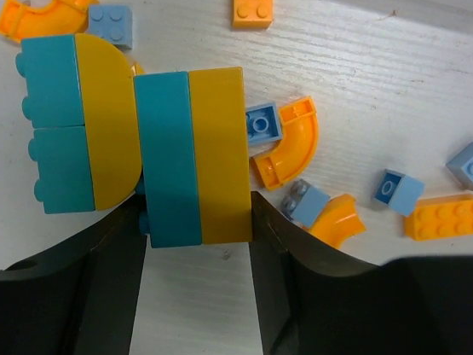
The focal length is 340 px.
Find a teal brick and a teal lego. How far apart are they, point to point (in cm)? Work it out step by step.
Teal brick: at (163, 104), depth ≈ 11.7 cm
Teal lego: at (59, 151), depth ≈ 11.9 cm
Gap in the image plane ≈ 4.1 cm
Depth gap = 11.9 - 11.7 = 0.2 cm
Total distance = √(gap in the image plane² + depth gap²) = √(4.1² + 0.2²) = 4.1 cm
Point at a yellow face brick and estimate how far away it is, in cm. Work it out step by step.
Position in the image: (252, 3)
Edges: (233, 4), (272, 4)
Size in pixels = 272 - 233 = 39 px
Actual size ≈ 1.6 cm
Distance = focal length · actual size / size in pixels = 340 · 1.6 / 39 = 13.9 cm
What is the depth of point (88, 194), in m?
0.121
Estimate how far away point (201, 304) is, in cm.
16.2
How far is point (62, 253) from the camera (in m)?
0.082
